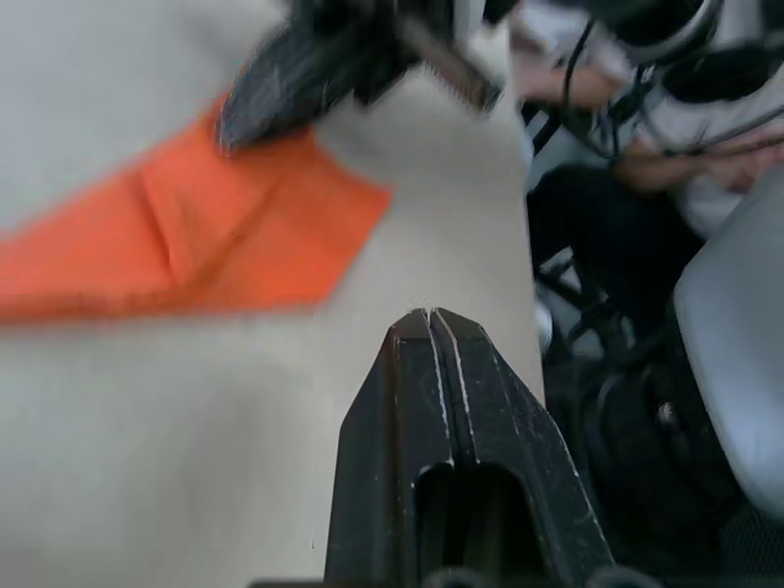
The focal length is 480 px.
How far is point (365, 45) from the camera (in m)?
0.19
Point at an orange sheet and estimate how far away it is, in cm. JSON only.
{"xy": [191, 229], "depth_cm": 14.8}
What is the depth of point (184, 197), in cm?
15.3
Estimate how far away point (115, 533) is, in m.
0.10
